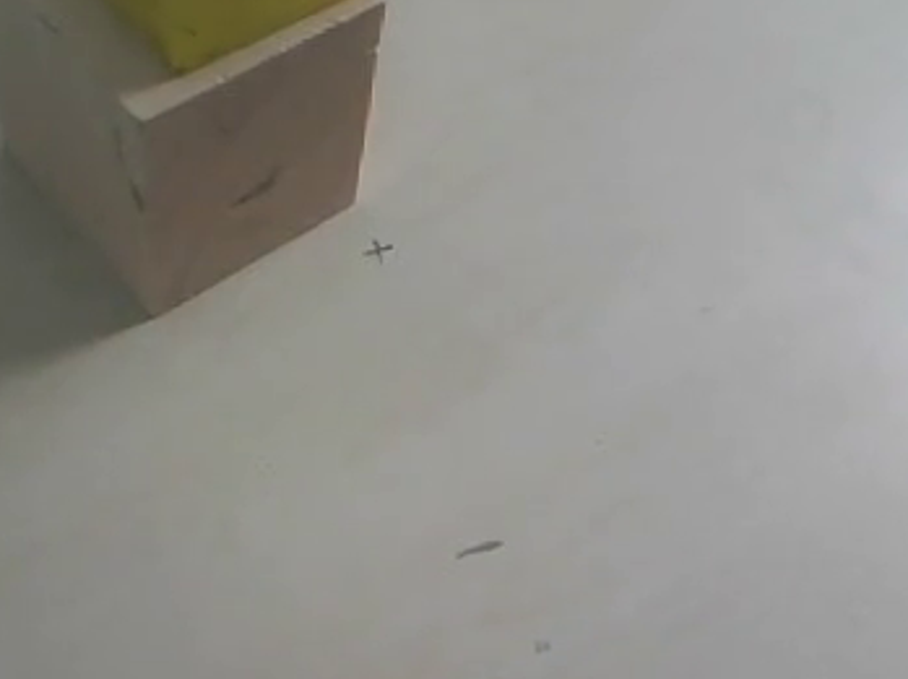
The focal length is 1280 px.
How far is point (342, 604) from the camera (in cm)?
34.1
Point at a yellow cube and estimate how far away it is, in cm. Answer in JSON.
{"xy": [204, 6], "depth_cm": 30.3}
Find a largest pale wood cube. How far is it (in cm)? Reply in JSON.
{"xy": [191, 173], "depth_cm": 33.5}
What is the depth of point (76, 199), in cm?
37.5
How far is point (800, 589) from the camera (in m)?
0.358
